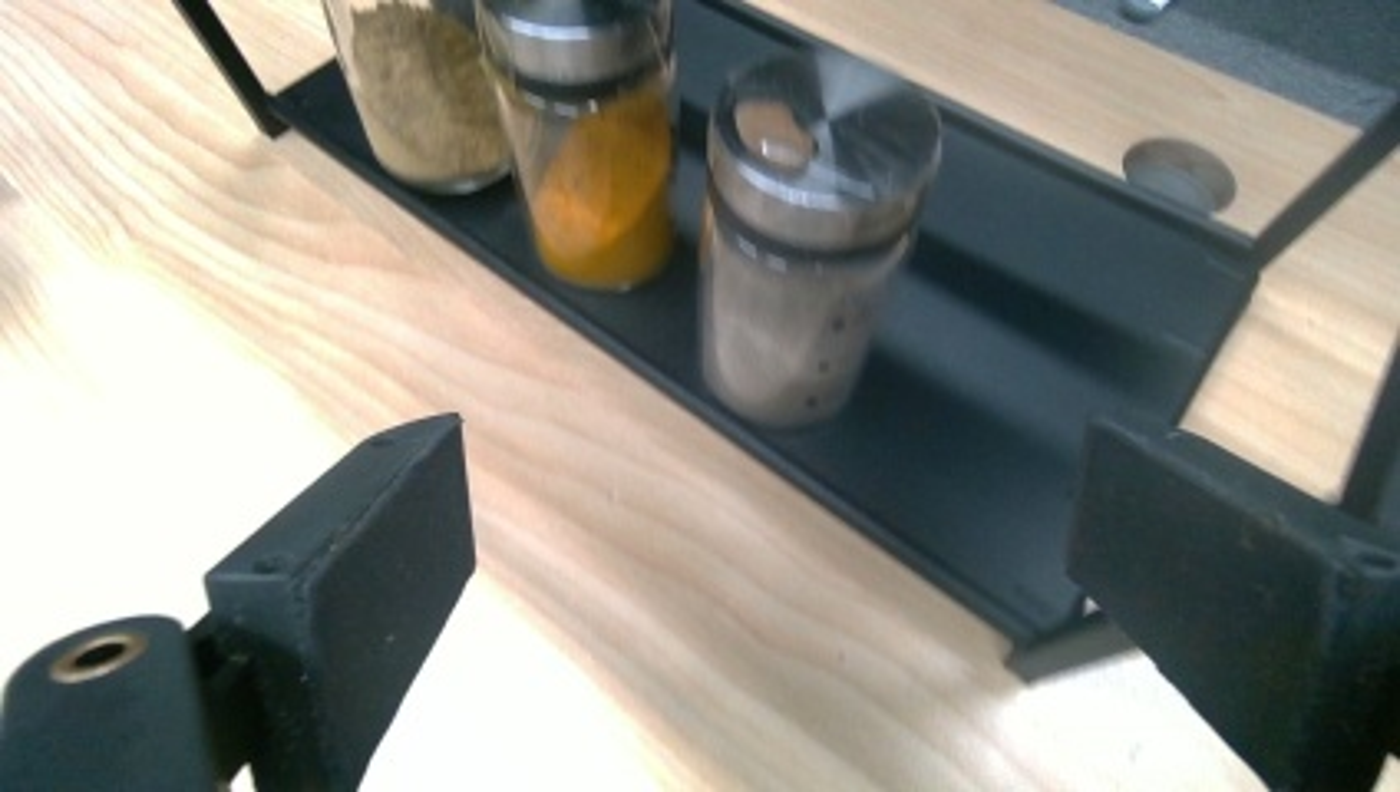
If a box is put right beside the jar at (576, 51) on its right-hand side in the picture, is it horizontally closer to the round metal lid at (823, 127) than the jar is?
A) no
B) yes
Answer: B
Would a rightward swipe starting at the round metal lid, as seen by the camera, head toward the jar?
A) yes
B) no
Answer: B
